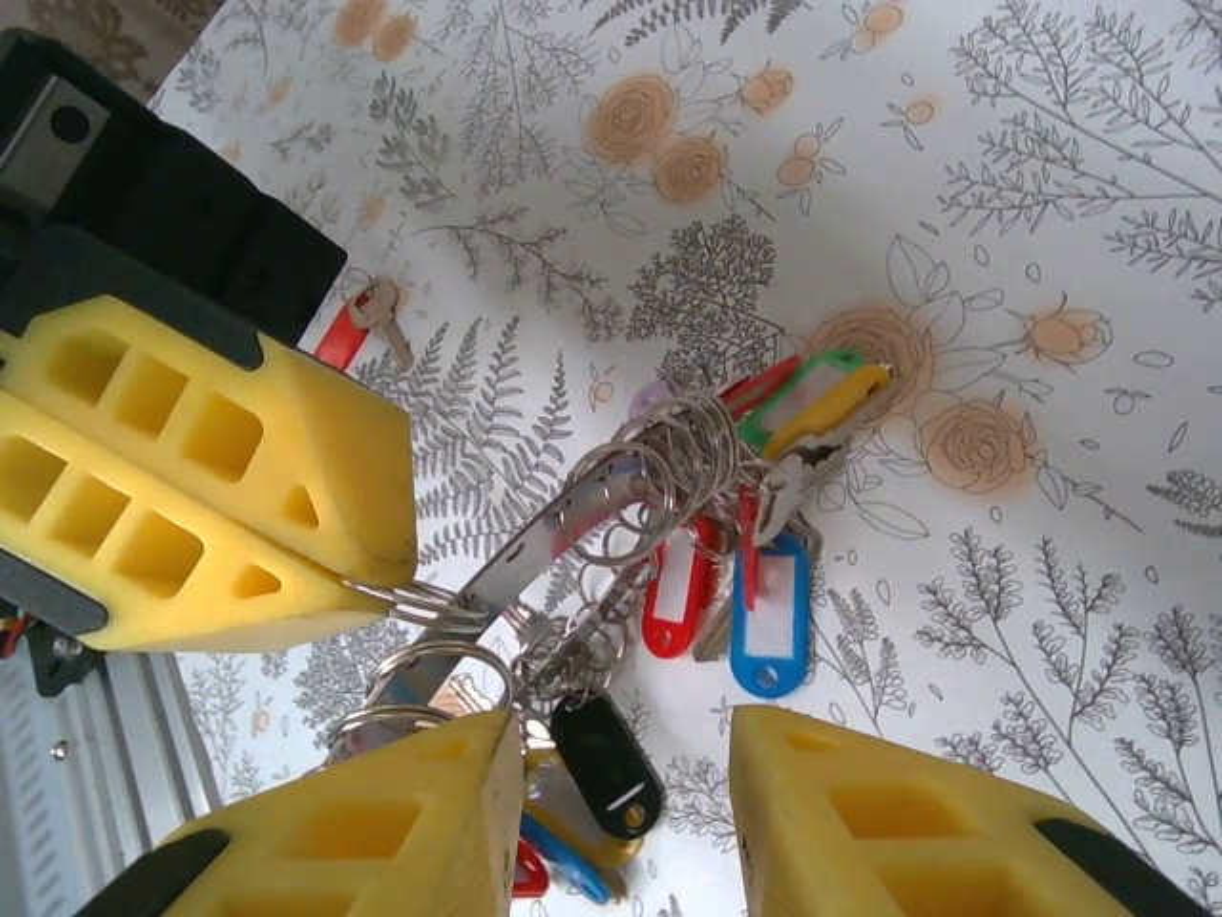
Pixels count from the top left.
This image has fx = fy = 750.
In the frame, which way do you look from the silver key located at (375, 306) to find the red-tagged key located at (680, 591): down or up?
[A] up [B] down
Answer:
[B]
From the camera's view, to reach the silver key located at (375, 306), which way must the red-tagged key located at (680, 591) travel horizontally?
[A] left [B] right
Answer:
[A]
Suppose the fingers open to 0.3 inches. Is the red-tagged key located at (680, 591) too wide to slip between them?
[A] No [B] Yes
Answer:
[B]
